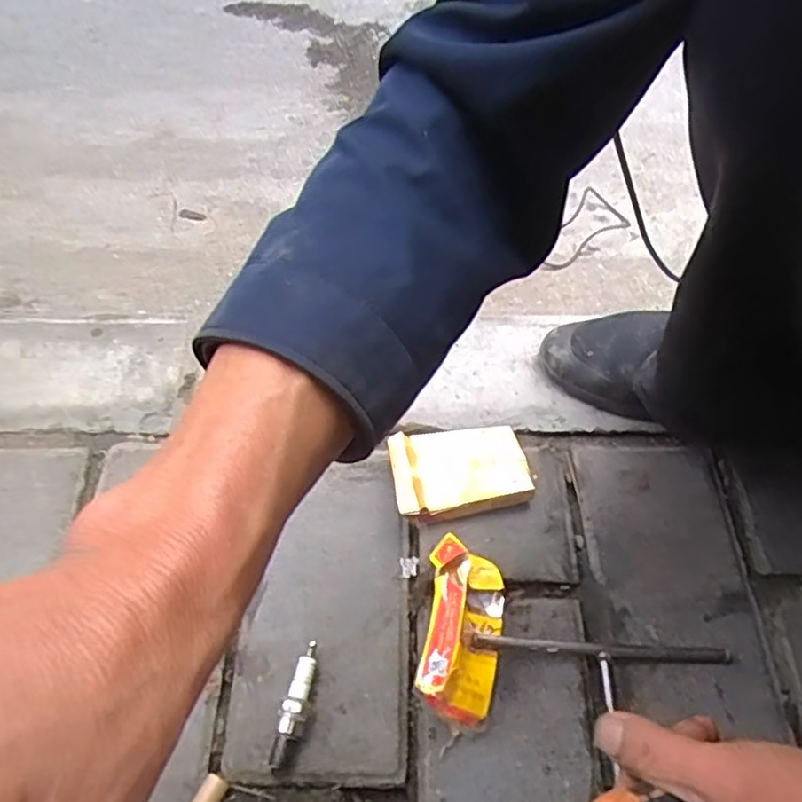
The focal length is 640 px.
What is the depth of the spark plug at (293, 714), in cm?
41.3
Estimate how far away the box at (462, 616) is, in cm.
42.7
